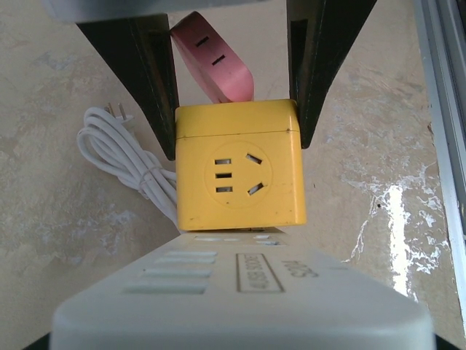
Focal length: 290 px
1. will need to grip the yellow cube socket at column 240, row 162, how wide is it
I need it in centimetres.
5.7 cm
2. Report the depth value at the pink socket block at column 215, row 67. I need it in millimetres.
133 mm
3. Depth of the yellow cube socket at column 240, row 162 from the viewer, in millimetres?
129 mm
